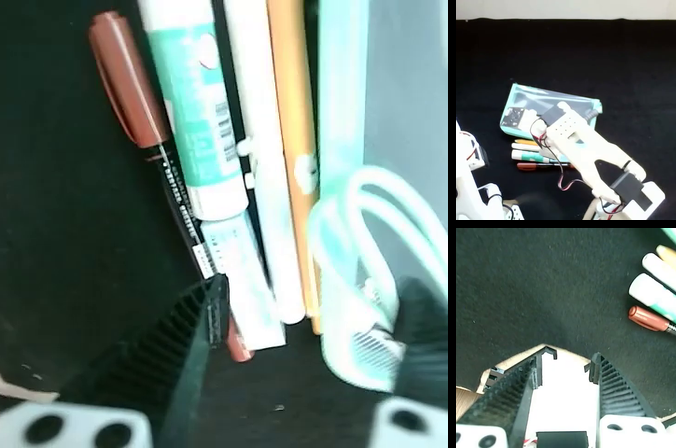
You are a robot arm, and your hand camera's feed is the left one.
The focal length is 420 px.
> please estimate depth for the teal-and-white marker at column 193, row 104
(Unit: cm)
13.3 centimetres
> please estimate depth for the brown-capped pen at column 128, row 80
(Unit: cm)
14.0 centimetres
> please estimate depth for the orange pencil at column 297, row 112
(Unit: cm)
13.7 centimetres
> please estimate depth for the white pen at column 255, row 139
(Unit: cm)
14.2 centimetres
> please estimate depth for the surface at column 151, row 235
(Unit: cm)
17.6 centimetres
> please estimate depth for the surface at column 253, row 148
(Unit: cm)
14.4 centimetres
